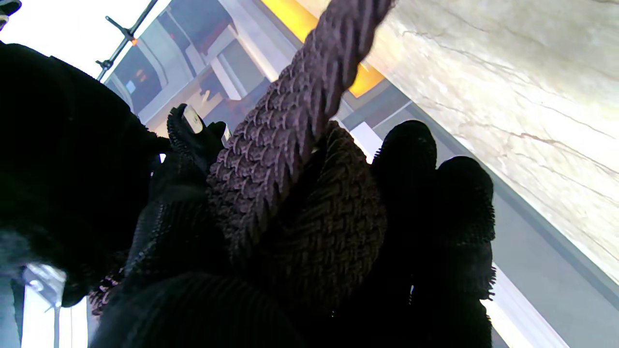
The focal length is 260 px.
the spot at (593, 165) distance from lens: 0.194 m
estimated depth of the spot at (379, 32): 0.364 m
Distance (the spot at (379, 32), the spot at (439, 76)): 0.116 m
